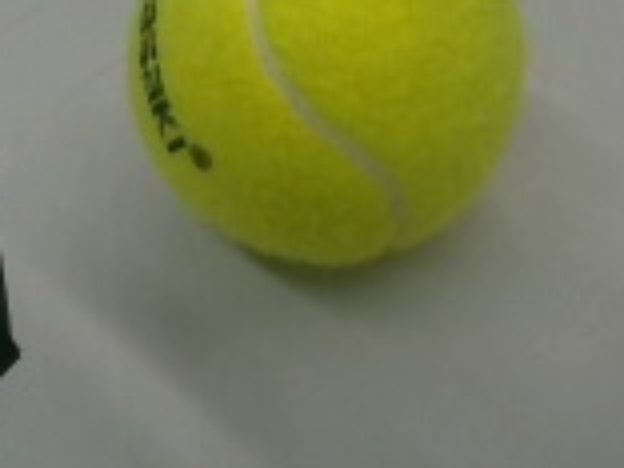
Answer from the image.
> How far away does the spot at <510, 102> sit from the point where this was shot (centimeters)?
13.3 cm
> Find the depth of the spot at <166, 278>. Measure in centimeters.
16.2 cm
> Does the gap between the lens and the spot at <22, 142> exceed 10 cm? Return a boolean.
true
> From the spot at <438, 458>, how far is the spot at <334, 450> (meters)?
0.017 m
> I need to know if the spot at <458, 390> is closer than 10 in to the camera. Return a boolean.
true
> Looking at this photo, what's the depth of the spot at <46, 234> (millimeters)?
170 mm
